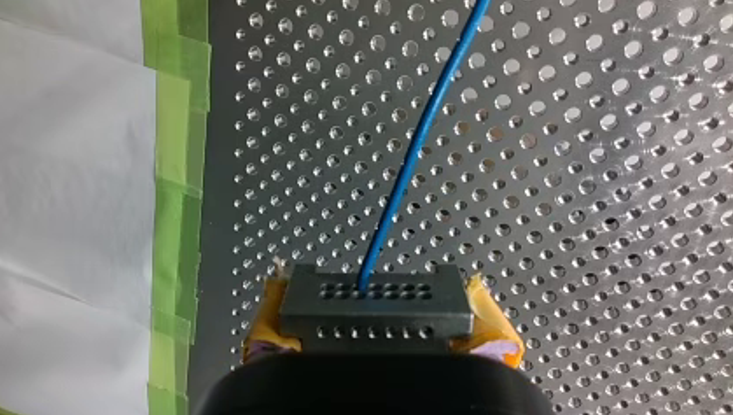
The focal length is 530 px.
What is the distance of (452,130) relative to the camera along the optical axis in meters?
0.329

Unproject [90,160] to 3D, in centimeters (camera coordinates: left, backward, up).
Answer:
(22.1, -42.5, 3.8)

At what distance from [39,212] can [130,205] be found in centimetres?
11.1

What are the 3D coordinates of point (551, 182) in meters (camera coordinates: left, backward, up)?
(-0.114, -0.324, 0.015)

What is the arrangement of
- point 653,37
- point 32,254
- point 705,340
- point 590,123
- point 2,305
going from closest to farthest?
1. point 653,37
2. point 590,123
3. point 705,340
4. point 32,254
5. point 2,305

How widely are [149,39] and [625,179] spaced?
1.046ft

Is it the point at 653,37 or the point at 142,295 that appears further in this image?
the point at 142,295

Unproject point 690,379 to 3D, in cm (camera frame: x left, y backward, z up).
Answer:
(-21.6, -34.9, -11.4)

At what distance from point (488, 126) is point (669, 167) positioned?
10.4 cm

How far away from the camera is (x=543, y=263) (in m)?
0.346

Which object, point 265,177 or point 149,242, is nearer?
point 265,177

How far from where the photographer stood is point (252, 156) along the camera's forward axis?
37.5cm

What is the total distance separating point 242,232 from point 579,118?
249 mm

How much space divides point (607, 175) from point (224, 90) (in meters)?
0.251

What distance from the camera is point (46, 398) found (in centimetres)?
57.1

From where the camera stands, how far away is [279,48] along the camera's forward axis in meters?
0.339

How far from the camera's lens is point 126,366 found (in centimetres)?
50.5

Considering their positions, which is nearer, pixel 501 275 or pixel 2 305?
pixel 501 275

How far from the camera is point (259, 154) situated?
37.3 cm

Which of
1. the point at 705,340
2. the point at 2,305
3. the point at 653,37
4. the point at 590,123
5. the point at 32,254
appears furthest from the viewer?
the point at 2,305

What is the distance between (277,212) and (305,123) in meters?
0.073

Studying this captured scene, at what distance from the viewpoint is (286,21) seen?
33.1 cm

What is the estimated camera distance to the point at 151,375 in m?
0.498
